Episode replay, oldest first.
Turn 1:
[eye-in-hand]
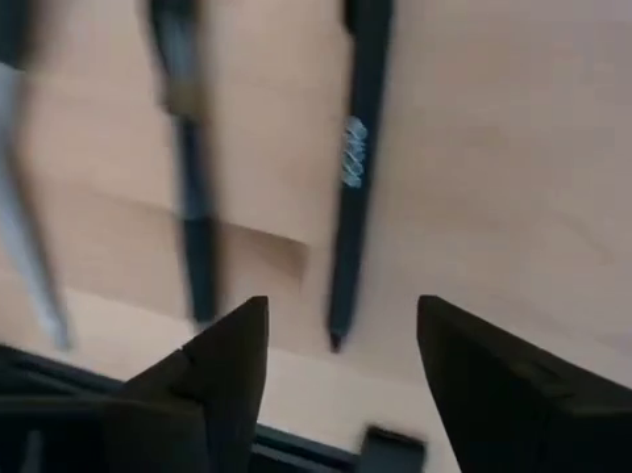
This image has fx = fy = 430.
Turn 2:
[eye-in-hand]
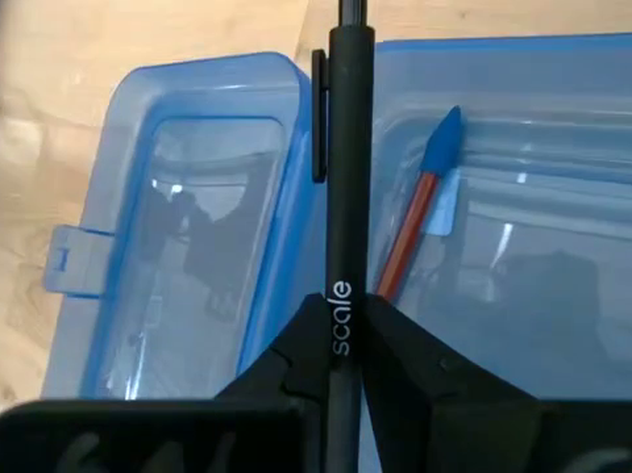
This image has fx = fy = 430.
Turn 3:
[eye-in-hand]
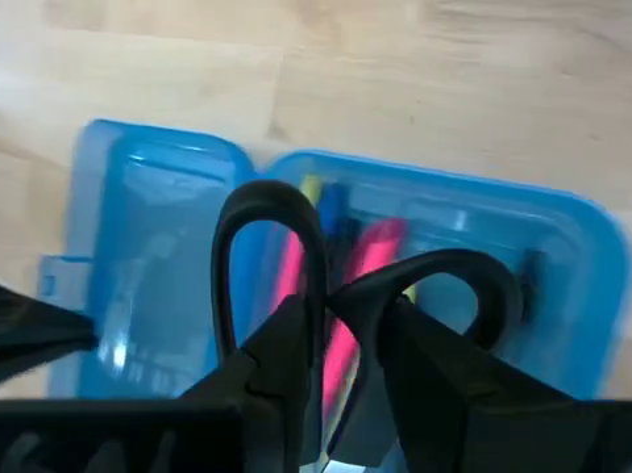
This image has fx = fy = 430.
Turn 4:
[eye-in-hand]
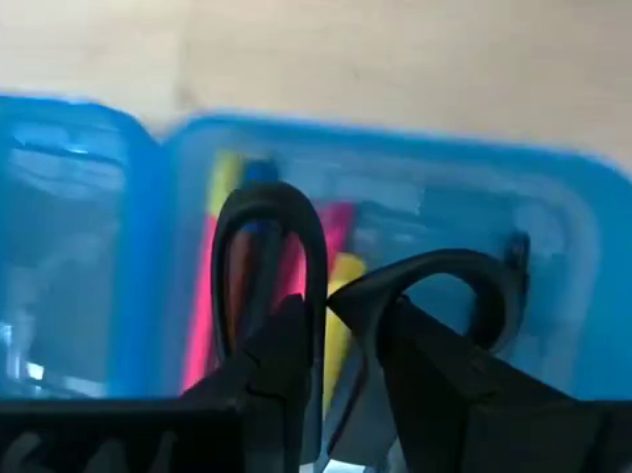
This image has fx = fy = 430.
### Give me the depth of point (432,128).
Point (432,128) is at a depth of 13.3 cm.

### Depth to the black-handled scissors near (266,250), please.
From the look of it, the black-handled scissors near (266,250) are 13.9 cm from the camera.

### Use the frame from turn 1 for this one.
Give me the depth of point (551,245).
Point (551,245) appears at a camera distance of 12.9 cm.

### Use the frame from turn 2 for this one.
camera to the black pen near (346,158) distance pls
The black pen near (346,158) lies at roughly 9.3 cm from the camera.

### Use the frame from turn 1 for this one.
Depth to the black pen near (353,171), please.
The black pen near (353,171) sits 12.3 cm from the camera.

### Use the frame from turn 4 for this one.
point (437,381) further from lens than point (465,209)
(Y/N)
N

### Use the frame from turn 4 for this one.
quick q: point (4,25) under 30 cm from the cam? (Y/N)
Y

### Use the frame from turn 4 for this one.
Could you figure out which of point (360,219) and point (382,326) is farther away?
For point (360,219) versus point (382,326), the deeper object is point (360,219).

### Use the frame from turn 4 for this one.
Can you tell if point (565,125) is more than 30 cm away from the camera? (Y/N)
N

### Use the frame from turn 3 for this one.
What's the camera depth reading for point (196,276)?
Along the camera's viewing axis, point (196,276) is 23.0 cm out.

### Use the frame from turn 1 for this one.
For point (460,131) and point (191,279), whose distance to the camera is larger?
Of point (460,131) and point (191,279), the one farther from the camera is point (191,279).

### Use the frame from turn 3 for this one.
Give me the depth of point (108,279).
The camera depth at point (108,279) is 25.5 cm.

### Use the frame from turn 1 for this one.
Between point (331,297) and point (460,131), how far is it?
Taking depth into account, point (460,131) and point (331,297) are 6.6 cm apart.

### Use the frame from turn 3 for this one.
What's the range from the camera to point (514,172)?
From where the picture was taken, point (514,172) is about 17.0 cm away.

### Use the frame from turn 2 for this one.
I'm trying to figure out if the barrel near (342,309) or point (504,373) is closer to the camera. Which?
Measured from the camera, the closer of the barrel near (342,309) and point (504,373) is the barrel near (342,309).

